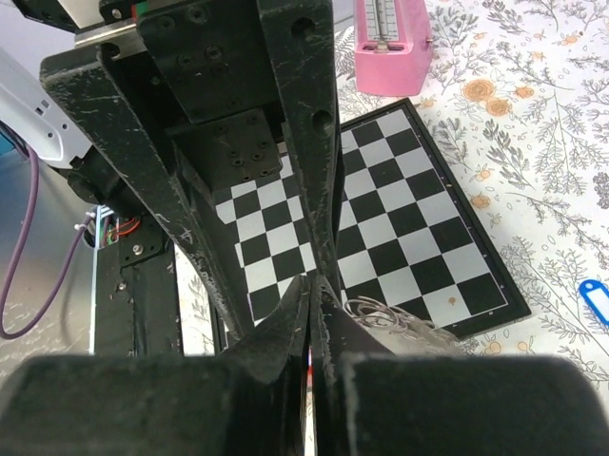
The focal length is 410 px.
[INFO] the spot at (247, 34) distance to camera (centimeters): 13.6
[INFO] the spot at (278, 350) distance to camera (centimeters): 8.0
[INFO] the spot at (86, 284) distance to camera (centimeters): 58.5
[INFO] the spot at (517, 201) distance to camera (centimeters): 45.0
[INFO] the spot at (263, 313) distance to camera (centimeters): 45.7
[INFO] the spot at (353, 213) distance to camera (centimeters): 48.3
